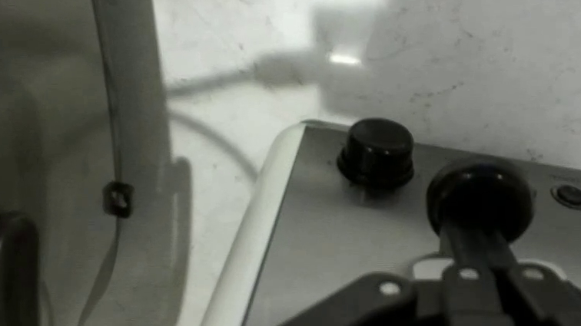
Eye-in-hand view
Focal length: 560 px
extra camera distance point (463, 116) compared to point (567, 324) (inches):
6.1
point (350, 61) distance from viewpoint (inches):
9.6
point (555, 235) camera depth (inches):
7.5
